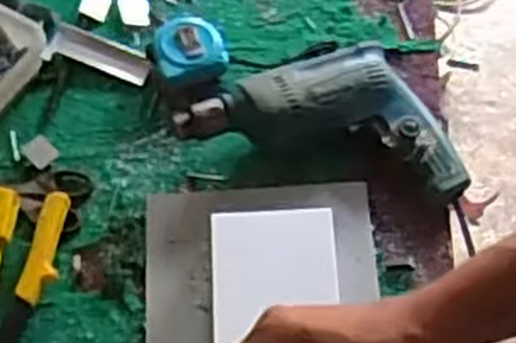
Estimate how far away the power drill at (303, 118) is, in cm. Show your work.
Endpoints: (183, 112), (468, 185)
Physical size ≈ 26.9 cm
Size in the image = √((468 - 183)² + (185 - 112)²) = 294 px
Focal length ≈ 910 px
Distance = focal length × physical size / size in the image = 910 × 26.9 / 294 = 83.3 cm
